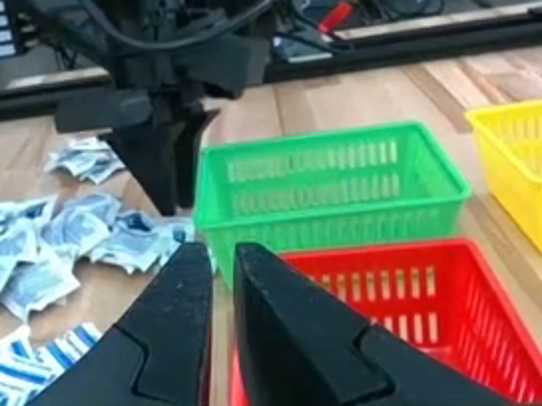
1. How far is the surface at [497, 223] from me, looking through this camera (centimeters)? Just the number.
44.0
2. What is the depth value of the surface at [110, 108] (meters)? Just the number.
0.383
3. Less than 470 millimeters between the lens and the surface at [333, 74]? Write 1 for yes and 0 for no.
0
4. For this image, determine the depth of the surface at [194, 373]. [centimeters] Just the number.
6.6
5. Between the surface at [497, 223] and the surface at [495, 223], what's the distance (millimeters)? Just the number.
1
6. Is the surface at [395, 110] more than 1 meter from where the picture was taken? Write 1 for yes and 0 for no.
0
